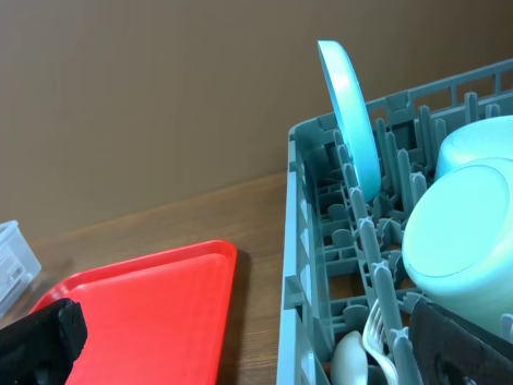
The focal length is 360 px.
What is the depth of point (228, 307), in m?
0.36
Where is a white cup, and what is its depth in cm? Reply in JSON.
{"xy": [502, 248], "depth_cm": 18.8}
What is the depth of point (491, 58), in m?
0.52
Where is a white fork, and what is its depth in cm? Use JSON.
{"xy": [373, 332], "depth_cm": 24.4}
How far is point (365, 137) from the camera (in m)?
0.32
